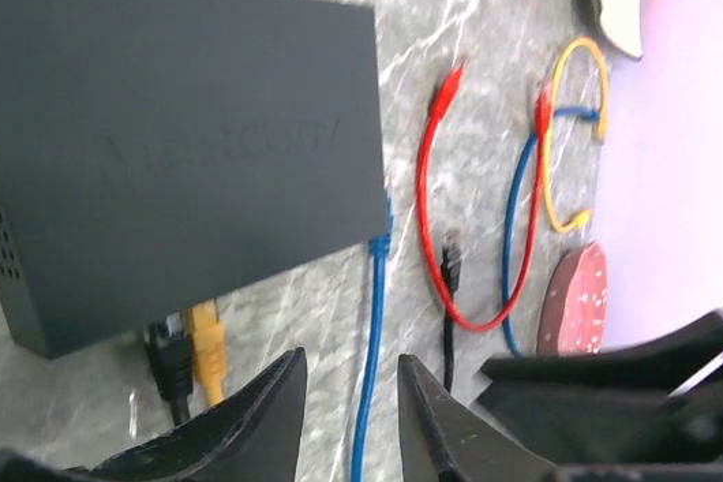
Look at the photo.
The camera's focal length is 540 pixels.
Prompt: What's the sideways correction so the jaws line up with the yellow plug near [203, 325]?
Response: Left: 0.05m

